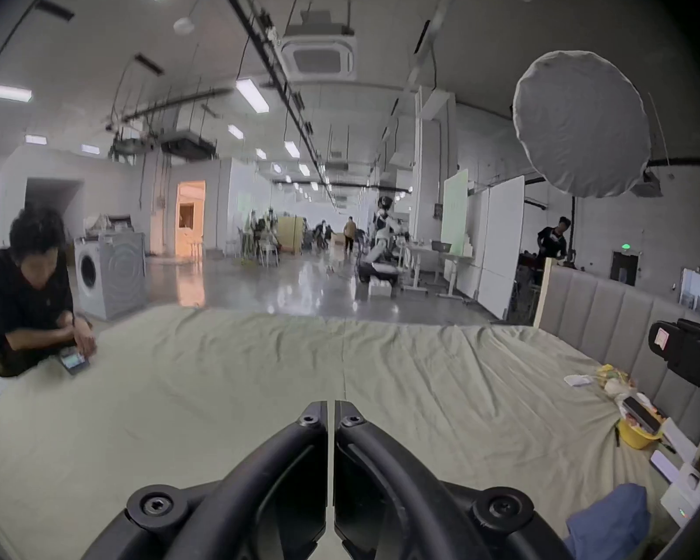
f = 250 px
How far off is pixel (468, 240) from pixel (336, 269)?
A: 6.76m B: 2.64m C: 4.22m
B

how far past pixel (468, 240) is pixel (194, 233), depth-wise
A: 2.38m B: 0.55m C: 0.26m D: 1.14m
A

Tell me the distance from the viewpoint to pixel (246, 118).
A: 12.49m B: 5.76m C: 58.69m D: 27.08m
B

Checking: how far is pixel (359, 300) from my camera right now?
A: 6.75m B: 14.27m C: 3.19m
C

